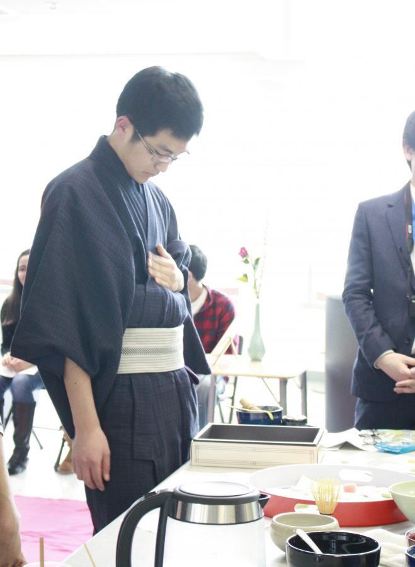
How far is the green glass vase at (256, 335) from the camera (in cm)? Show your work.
Opposite edges: (255, 304), (261, 360)
Physical span ≈ 32.6 cm
Span in the image = √((261 - 255)² + (360 - 304)²) = 56 px
Focal length ≈ 730 px
Distance = focal length × physical span / span in the image = 730 × 32.6 / 56 = 425.0 cm
